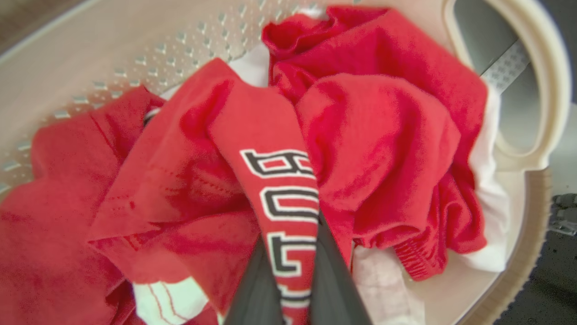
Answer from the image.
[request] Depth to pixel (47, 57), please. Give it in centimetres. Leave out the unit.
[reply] 9.9
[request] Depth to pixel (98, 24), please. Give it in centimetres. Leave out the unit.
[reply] 10.2
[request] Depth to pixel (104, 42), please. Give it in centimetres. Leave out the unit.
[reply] 11.3
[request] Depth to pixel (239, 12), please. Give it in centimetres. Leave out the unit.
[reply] 15.4
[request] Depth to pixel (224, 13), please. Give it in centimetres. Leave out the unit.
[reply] 14.7
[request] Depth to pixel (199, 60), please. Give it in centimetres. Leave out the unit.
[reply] 17.2
